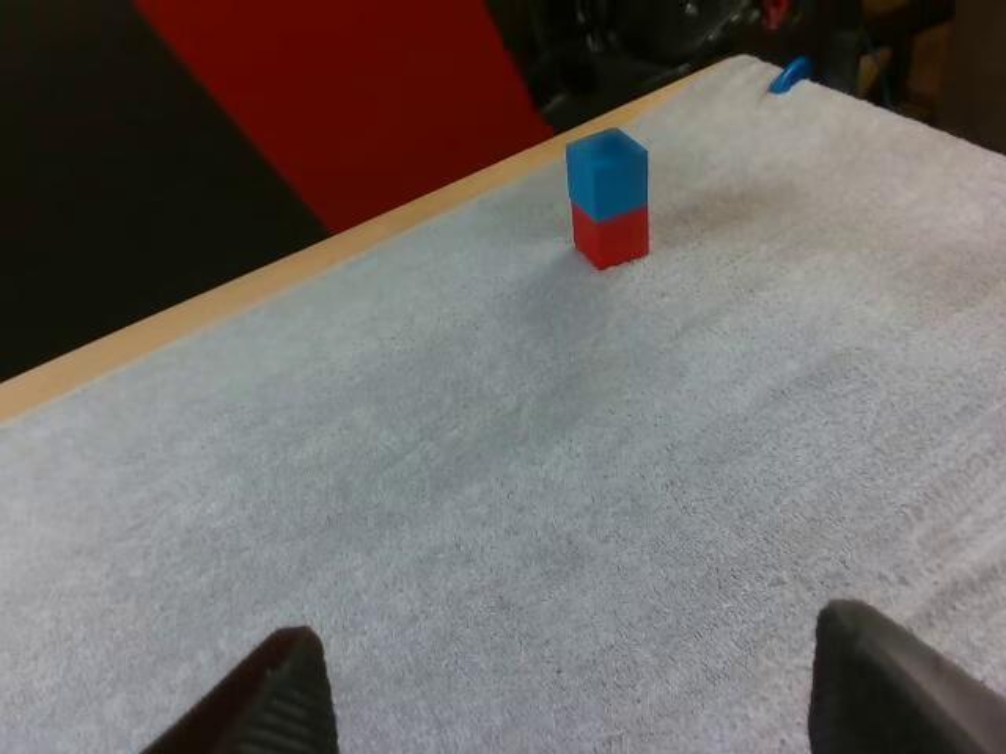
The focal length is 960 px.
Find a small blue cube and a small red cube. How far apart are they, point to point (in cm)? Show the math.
Small blue cube: pixel (607, 172), depth ≈ 58.5 cm
Small red cube: pixel (610, 236), depth ≈ 61.5 cm
Gap across the image ≈ 3.4 cm
Depth gap = 61.5 − 58.5 = 3.0 cm
Straight-line distance = √(gap across the image² + depth gap²) = √(3.4² + 3.0²) = 4.5 cm
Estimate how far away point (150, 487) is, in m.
0.528
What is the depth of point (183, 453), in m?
0.546
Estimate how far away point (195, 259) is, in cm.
94.5
